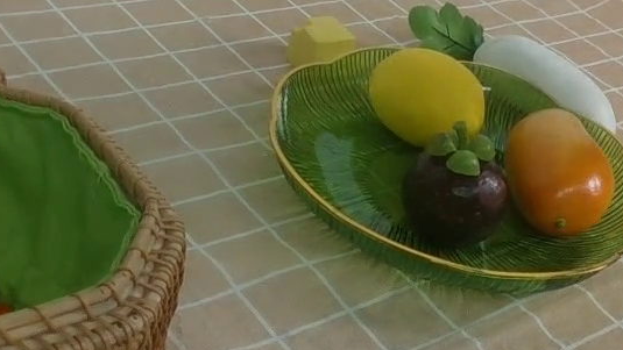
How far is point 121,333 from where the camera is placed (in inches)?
14.55

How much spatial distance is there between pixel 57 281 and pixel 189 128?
0.815 feet

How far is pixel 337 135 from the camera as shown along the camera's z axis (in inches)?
28.46

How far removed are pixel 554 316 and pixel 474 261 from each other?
5.8 cm

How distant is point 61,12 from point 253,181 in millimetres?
250

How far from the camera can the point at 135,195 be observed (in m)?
0.43

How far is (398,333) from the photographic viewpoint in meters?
0.58

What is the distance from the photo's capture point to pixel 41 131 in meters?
0.47

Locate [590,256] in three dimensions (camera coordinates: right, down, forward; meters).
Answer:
(0.177, 0.052, 0.661)

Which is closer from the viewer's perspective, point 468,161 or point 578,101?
point 468,161

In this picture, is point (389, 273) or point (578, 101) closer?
point (389, 273)

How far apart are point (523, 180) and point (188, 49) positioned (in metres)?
0.29

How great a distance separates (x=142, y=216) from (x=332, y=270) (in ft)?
0.72

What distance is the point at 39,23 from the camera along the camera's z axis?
801 mm

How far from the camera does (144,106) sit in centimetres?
73.2

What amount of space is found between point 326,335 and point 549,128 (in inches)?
8.33

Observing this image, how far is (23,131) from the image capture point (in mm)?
469

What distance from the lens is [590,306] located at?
2.111 feet

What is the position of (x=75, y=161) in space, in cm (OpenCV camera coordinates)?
(-10.1, -0.6, 45.6)

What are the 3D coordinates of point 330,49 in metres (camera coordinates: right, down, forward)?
(0.014, -0.093, 0.772)
